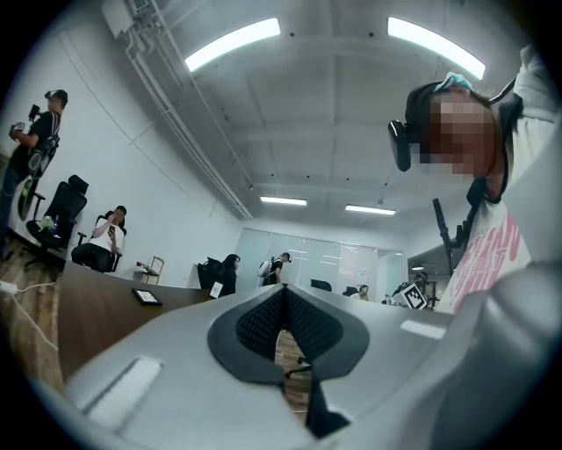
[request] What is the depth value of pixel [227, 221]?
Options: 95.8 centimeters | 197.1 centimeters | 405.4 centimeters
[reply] 405.4 centimeters
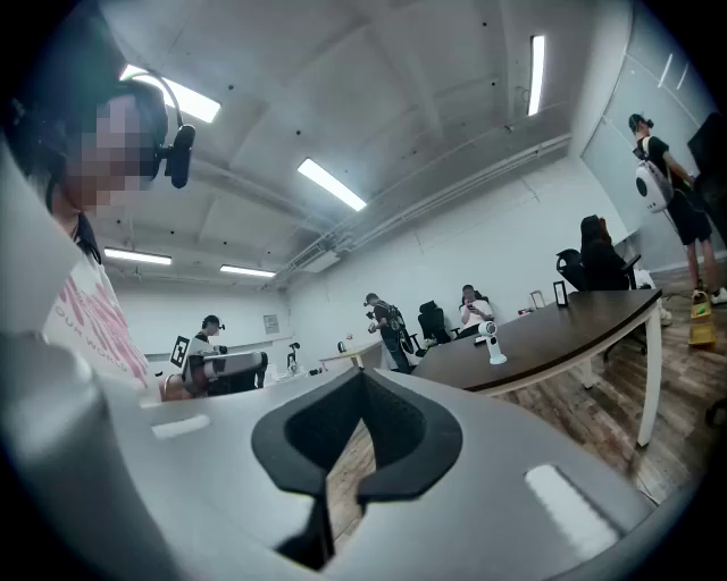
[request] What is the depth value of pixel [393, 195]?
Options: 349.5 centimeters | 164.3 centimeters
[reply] 349.5 centimeters
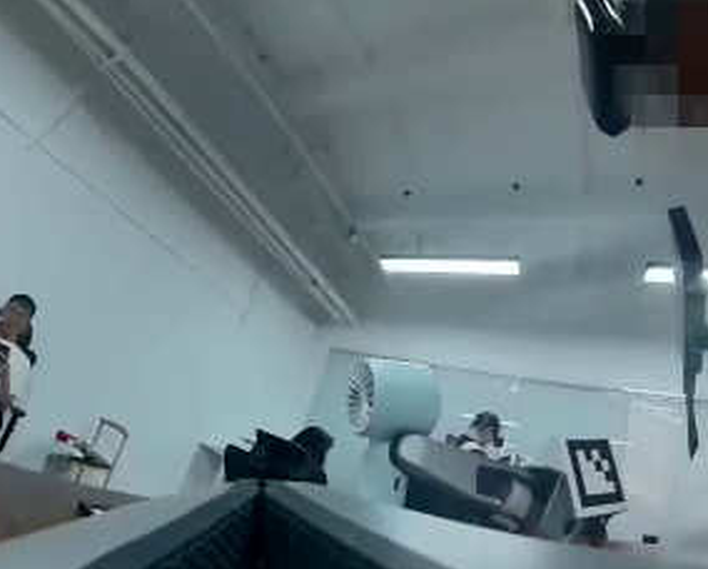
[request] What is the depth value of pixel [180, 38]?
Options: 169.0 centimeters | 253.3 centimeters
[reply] 253.3 centimeters
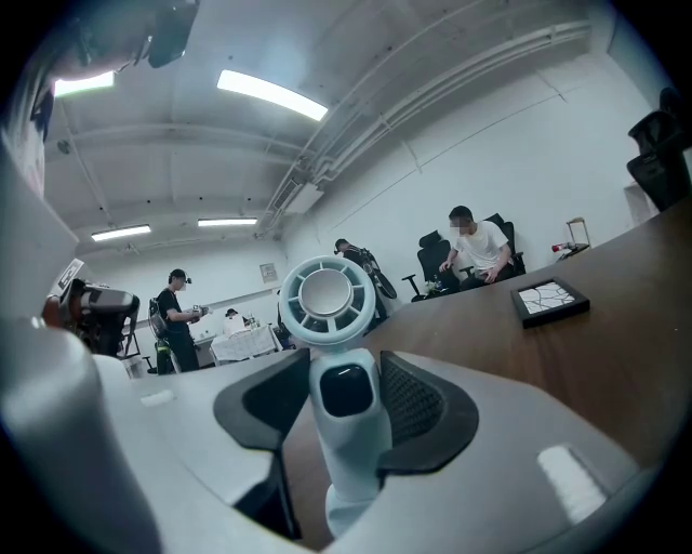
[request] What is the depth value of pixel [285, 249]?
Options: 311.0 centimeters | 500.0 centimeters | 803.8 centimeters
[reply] 500.0 centimeters
